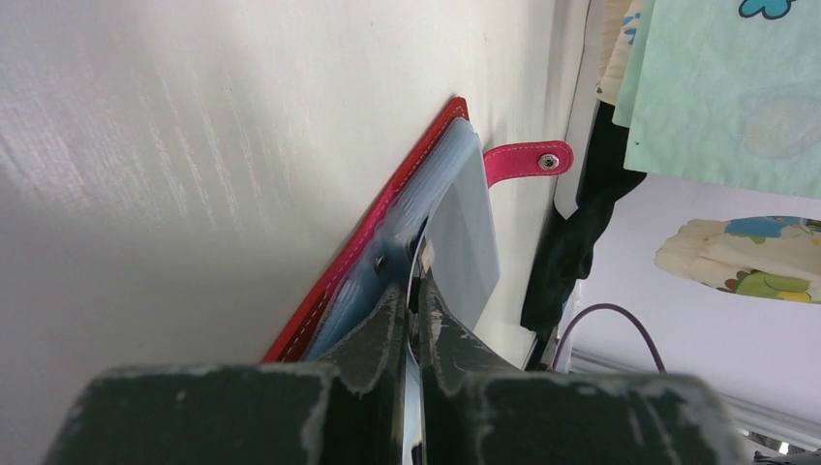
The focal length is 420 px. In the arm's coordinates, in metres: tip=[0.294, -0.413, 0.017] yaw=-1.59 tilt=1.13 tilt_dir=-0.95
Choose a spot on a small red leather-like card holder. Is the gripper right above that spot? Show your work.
Small red leather-like card holder: pixel (532, 159)
Where the gripper would land: (388, 280)
Gap right in the picture ≈ 0.097 m
Gap up in the picture ≈ 0.034 m
Picture right, in the arm's axes = (cos(yaw), sin(yaw)) = (cos(-1.59), sin(-1.59)) = (-0.019, -1.000)
Picture up, in the arm's axes = (-sin(yaw), cos(yaw)) = (1.000, -0.019)
Move = gap right × picture right + gap up × picture up = 0.097 × (-0.019, -1.000) + 0.034 × (1.000, -0.019) = (0.032, -0.098) m
Goal = tip + move = (0.294, -0.413) + (0.032, -0.098) = (0.326, -0.511) m
Length of the move = √(0.032² + (-0.098)²) = 0.103 m
Lined up (within 0.02 m)? 0.103 ≥ 0.02, so no
